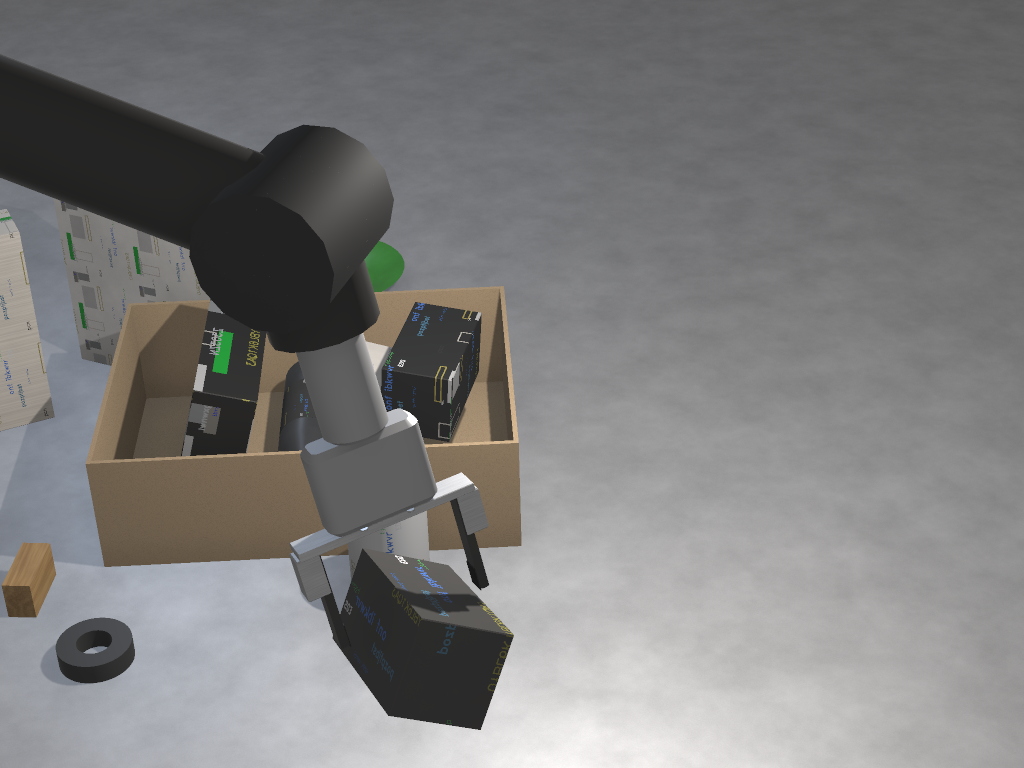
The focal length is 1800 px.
The range from the camera to the block at 29,580 is 5.4ft.
The box at 433,367 and the block at 29,580 sit about 1.4ft from each other.
As the crow flies, point 610,621 to point 492,403 is 1.3ft.
The estimated distance from point 251,451 to point 397,403 is 0.7ft.
Comparing how far point 492,403 and point 309,445 are from the camera, the farther is point 492,403.
